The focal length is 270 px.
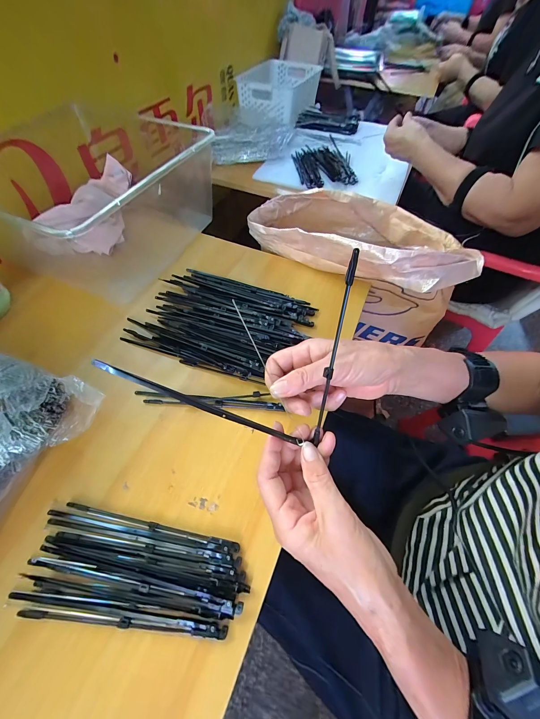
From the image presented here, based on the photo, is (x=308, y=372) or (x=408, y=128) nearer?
(x=308, y=372)

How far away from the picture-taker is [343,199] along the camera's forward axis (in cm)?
51.8

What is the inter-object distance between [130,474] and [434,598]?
1.070 feet

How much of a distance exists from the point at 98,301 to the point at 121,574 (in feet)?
1.143

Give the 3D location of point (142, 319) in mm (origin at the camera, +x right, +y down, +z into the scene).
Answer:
(-186, -58, 390)

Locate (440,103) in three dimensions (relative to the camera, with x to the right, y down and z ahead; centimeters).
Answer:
(87.1, -131.3, 136.9)

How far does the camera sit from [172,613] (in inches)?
8.88

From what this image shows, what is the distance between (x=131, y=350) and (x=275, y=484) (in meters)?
0.273

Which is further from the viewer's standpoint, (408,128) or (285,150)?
(285,150)

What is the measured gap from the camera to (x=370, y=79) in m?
1.045

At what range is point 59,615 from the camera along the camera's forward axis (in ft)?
0.738

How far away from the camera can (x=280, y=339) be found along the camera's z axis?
35.8cm

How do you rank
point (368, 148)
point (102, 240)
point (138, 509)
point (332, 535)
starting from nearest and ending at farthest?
1. point (332, 535)
2. point (138, 509)
3. point (102, 240)
4. point (368, 148)

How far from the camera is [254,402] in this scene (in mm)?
326

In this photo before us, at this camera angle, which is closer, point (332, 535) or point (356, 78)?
point (332, 535)

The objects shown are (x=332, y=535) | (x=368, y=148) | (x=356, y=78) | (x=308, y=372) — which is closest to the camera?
(x=332, y=535)

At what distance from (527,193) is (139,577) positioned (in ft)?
2.375

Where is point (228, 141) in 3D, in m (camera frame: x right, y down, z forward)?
(-0.115, -0.610, 0.746)

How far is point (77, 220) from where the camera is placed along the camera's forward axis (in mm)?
456

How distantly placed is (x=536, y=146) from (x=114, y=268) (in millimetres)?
698

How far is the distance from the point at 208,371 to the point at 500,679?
33.8 cm

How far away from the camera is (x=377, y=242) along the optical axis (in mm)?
621

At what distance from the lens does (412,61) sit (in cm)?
114.9
